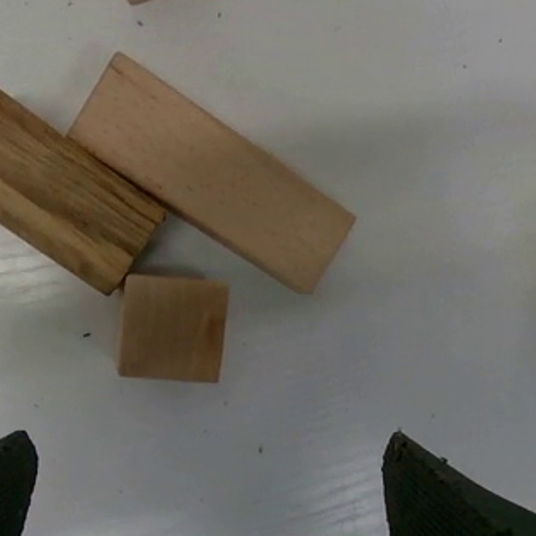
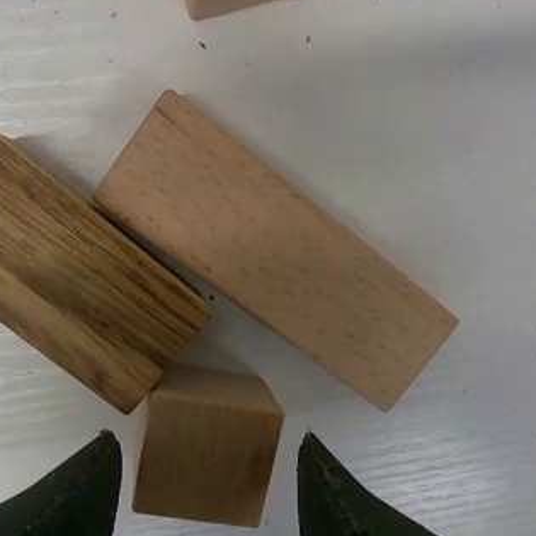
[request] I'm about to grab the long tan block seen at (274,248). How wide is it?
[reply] 30 mm.
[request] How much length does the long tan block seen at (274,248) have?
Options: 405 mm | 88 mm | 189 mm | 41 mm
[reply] 88 mm
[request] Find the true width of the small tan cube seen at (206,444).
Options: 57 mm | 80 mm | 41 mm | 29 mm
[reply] 29 mm
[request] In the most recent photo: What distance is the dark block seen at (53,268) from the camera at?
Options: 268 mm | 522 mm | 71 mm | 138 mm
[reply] 138 mm
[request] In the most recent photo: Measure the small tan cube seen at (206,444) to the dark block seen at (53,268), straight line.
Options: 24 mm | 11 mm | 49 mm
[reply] 49 mm
